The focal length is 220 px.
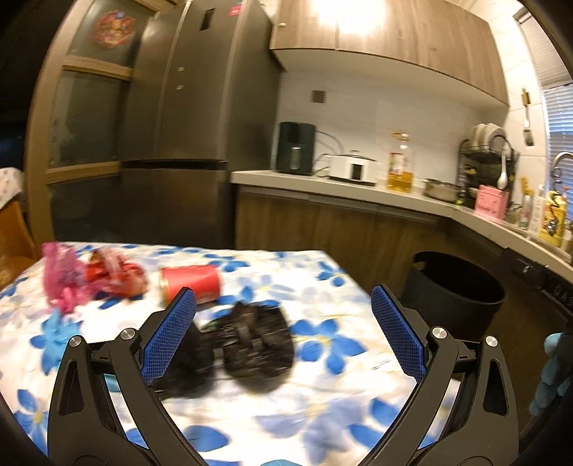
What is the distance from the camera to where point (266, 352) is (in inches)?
7.08

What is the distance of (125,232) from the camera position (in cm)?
106.9

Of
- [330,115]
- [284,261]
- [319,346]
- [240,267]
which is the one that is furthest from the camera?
[330,115]

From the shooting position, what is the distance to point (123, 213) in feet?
3.40

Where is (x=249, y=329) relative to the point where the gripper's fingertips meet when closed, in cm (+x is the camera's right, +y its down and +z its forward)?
(-3.5, 6.7, 7.1)

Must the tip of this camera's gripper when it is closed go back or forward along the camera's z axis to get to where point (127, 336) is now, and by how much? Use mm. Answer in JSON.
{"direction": "back", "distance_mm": 71}

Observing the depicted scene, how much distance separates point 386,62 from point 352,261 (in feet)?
3.58

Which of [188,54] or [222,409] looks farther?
[188,54]

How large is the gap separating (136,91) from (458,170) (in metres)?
2.07

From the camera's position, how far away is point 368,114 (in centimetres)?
120.0

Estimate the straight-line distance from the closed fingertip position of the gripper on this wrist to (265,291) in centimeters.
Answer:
23.5

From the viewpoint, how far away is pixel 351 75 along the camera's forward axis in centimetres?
114.0

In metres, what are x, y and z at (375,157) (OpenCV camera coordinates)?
(0.585, -0.450, 1.258)

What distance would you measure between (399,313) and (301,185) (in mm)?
817

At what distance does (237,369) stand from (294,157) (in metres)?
1.08

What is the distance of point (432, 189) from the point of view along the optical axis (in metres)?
1.04

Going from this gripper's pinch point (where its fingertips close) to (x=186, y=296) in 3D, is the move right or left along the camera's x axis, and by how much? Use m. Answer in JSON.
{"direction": "left", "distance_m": 0.048}

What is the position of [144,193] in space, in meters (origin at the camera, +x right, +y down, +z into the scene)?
(-0.708, -0.177, 0.939)

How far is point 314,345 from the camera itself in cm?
24.0

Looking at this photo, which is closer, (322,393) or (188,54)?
(322,393)

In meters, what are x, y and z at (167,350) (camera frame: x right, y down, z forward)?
(-0.048, 0.050, 0.071)

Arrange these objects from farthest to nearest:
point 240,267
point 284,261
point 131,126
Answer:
point 131,126 → point 284,261 → point 240,267

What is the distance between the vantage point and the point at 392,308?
0.09 m

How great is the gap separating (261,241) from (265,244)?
23 millimetres

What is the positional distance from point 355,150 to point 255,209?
0.68m

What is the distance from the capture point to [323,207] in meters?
0.88

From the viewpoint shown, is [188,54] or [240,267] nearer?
[240,267]
